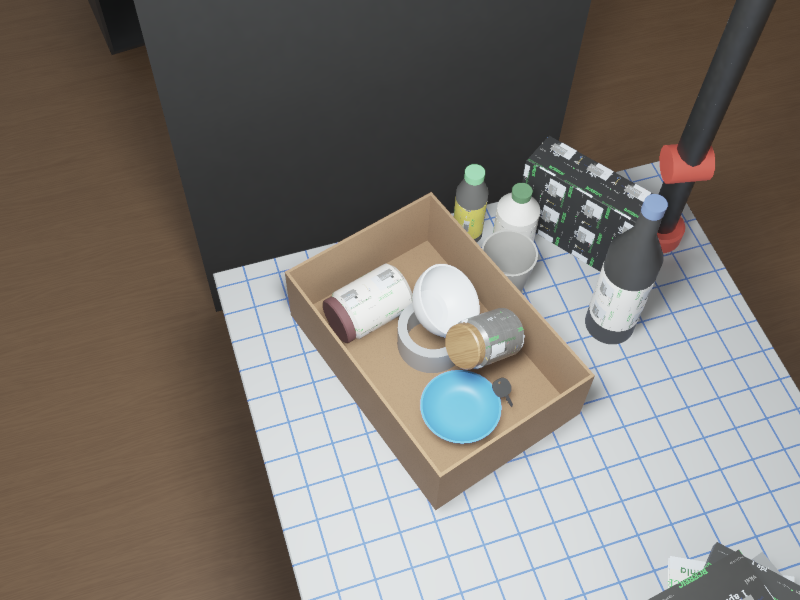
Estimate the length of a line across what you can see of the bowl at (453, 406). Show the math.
Physical size ~ 11.5 cm
Opposite edges: (420, 406), (500, 406)
Size in pixels = 500 - 420 = 80 px
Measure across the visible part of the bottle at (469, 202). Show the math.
Physical size ~ 4.9 cm
Opposite edges: (455, 200), (486, 205)
Size in pixels = sqrt((486 - 455)**2 + (205 - 200)**2) = 31 px
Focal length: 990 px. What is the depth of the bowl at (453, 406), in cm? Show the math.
Distance from the camera = focal length * physical size / size in pixels = 990 * 11.5 / 80 = 142.3 cm
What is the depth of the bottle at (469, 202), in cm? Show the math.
Distance from the camera = focal length * physical size / size in pixels = 990 * 4.9 / 31 = 156.5 cm
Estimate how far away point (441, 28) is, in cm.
177.0
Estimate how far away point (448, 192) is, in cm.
218.9
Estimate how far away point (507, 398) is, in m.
1.429
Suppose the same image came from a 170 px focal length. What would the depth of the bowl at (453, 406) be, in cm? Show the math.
Distance from the camera = focal length * physical size / size in pixels = 170 * 11.5 / 80 = 24.4 cm
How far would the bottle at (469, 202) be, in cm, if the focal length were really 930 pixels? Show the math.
Distance from the camera = focal length * physical size / size in pixels = 930 * 4.9 / 31 = 147.0 cm
